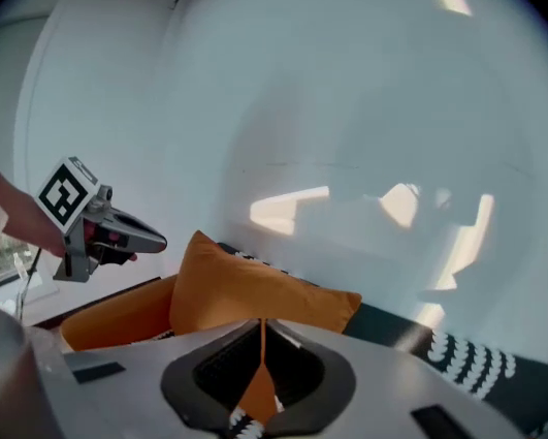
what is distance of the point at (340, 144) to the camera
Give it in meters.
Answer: 0.302 meters
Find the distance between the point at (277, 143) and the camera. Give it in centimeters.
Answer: 38.7 centimeters
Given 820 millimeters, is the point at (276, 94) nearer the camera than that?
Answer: Yes
